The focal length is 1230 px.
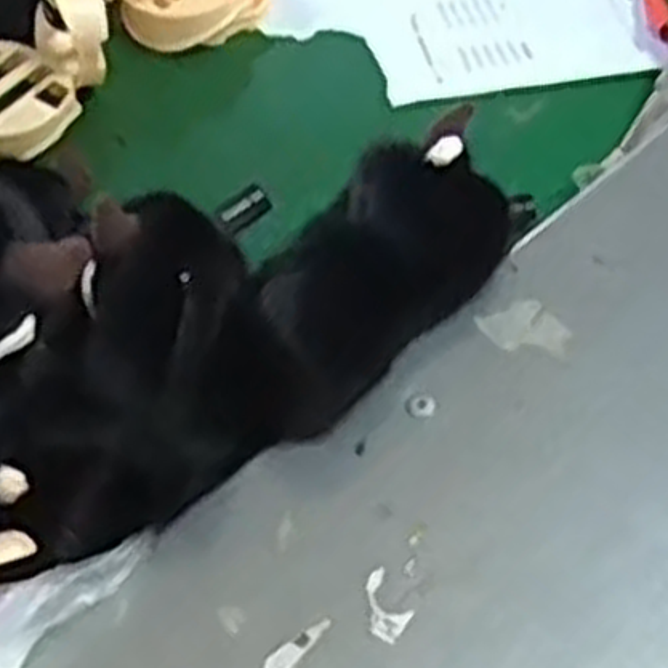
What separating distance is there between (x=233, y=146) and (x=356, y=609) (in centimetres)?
22.3

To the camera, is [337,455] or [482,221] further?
[482,221]

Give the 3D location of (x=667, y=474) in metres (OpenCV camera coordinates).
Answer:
(0.108, 0.046, 0.393)

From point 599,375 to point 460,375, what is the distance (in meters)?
0.048

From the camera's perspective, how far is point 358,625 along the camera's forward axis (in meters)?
0.361

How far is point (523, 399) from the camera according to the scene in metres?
0.412

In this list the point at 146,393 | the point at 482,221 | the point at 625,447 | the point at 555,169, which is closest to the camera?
the point at 146,393

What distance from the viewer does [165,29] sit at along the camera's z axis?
0.553m

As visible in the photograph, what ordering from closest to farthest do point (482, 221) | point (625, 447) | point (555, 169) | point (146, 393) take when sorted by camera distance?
1. point (146, 393)
2. point (625, 447)
3. point (482, 221)
4. point (555, 169)

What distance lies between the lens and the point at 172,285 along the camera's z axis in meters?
0.367

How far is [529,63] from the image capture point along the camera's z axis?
561 mm

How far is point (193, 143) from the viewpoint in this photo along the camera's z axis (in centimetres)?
51.6

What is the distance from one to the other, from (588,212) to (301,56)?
0.540ft

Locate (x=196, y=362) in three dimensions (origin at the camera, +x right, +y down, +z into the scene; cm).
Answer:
(-4.0, 0.9, 36.2)

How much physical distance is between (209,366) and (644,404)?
0.490ft

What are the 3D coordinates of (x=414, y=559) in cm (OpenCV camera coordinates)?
(2.5, 6.9, 37.4)

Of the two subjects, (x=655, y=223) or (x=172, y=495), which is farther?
(x=655, y=223)

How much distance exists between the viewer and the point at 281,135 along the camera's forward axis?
1.716ft

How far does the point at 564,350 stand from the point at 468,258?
0.047 m

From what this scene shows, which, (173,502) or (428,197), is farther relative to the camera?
(428,197)

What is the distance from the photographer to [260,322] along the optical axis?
1.232ft

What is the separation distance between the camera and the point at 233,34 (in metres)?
0.561

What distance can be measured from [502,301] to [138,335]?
0.139 meters
